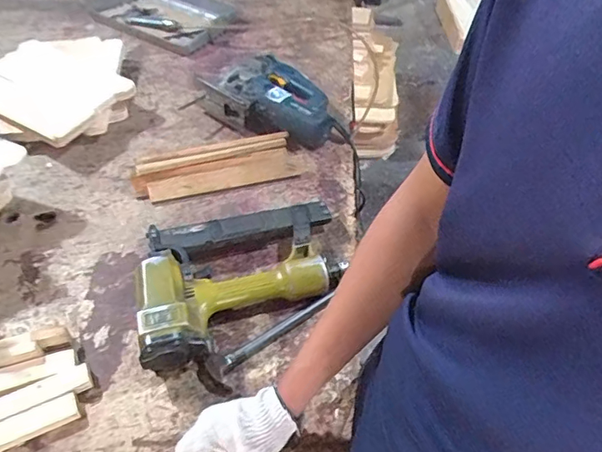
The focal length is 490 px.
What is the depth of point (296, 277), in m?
0.659
